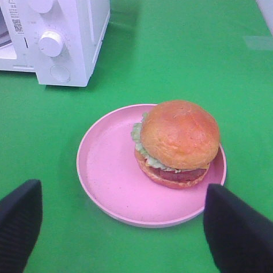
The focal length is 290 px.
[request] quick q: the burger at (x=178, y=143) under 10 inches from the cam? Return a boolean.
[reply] false
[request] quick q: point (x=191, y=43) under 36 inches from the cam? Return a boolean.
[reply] true
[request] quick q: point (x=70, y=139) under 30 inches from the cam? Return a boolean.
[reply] true
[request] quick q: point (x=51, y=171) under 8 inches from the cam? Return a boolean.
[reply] false
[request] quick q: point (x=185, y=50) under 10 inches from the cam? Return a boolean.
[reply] false
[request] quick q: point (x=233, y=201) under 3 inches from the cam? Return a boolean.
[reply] false
